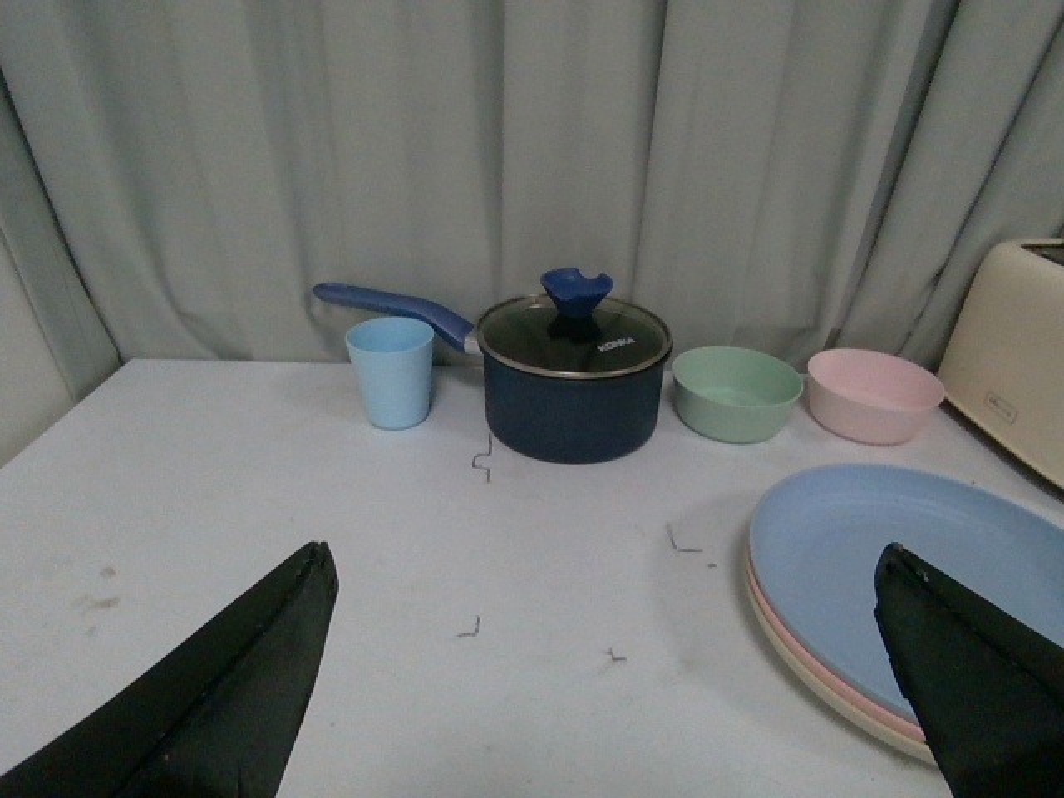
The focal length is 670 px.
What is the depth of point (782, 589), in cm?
41.7
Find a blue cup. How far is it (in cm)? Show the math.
Position in the image: (389, 348)
Endpoints: (389, 318), (389, 428)
Size in pixels = 428 - 318 = 110 px
Physical size: about 10.0 cm
Distance = focal length * physical size / size in pixels = 670 * 10.0 / 110 = 60.9 cm
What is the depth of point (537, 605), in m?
0.428
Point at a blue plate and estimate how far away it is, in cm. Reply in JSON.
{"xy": [822, 527], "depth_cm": 47.0}
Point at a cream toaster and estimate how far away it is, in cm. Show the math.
Position in the image: (1003, 361)
Endpoints: (1000, 243), (1000, 444)
Size in pixels = 444 - 243 = 201 px
Physical size: about 18.1 cm
Distance = focal length * physical size / size in pixels = 670 * 18.1 / 201 = 60.3 cm
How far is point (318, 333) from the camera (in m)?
0.679
